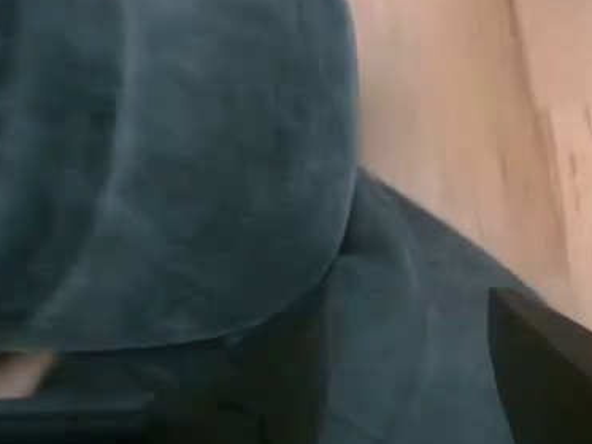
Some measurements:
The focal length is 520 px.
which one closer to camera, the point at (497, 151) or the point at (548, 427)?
the point at (548, 427)
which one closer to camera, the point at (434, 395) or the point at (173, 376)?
the point at (434, 395)
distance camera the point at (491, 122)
21.2 cm
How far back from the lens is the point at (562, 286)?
19.2 cm
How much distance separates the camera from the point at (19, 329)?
19.0 cm
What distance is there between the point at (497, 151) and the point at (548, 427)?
15.4 cm
